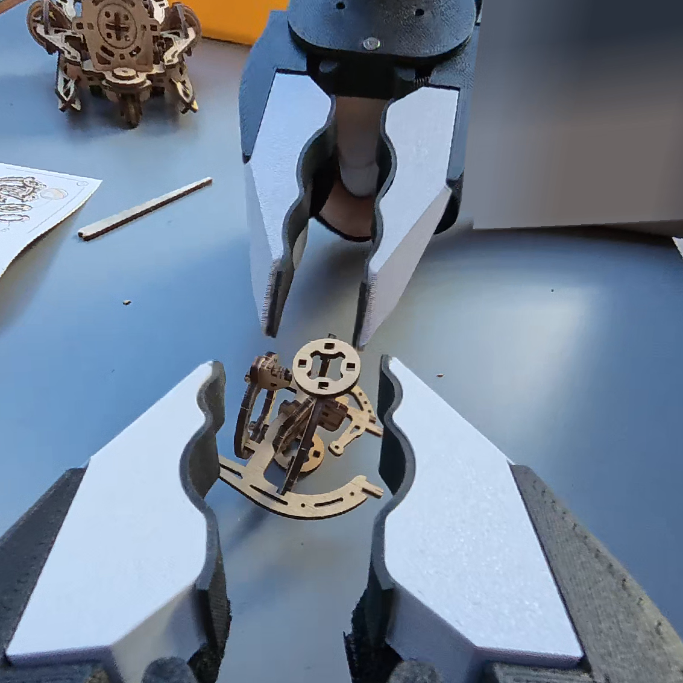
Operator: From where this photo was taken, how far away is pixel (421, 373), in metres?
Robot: 0.240
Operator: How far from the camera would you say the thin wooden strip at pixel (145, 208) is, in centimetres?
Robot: 29.4
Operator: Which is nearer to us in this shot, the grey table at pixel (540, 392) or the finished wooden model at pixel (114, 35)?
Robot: grey table
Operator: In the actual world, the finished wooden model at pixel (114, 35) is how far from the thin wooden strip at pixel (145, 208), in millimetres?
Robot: 135
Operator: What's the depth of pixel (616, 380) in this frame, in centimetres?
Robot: 25.8
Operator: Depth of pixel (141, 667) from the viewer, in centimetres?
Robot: 5.8
